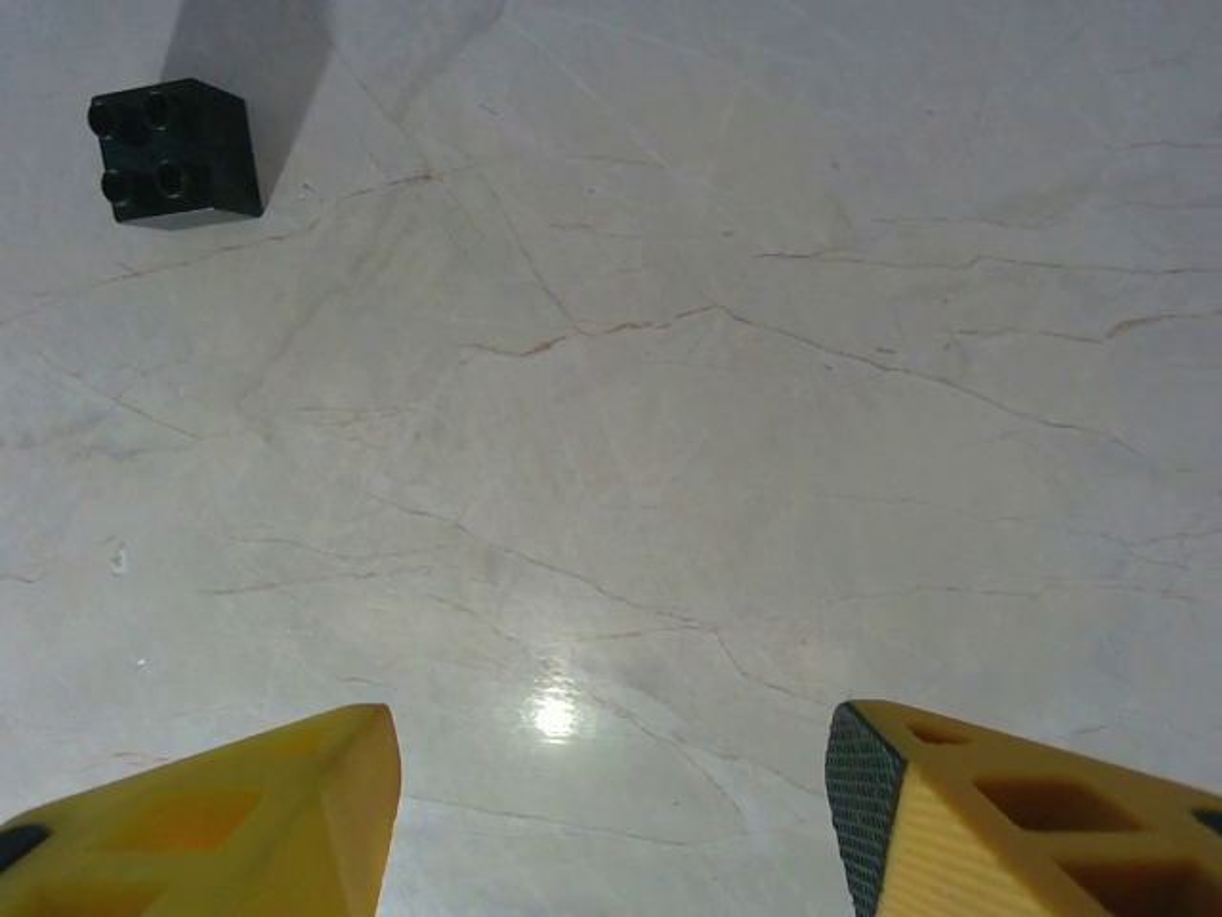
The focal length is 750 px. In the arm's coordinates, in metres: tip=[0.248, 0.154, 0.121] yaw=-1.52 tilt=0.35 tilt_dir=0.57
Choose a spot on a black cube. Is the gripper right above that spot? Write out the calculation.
Black cube: at (172, 138)
Where the gripper would land: (687, 528)
Offset right in the picture: about -0.127 m
Offset up in the picture: about 0.102 m
Picture right, in the arm's axes = (cos(yaw), sin(yaw)) = (cos(-1.52), sin(-1.52)) = (0.051, -0.999)
Picture up, in the arm's axes = (-sin(yaw), cos(yaw)) = (0.999, 0.051)
Move = offset right * picture right + offset up * picture up = -0.127 * (0.051, -0.999) + 0.102 * (0.999, 0.051) = (0.095, 0.132) m
Goal = tip + move = (0.248, 0.154) + (0.095, 0.132) = (0.343, 0.286) m
Distance to move = sqrt(0.095^2 + 0.132^2) = 0.163 m
Lined up (within 0.02 m)? 0.163 >= 0.02, so no
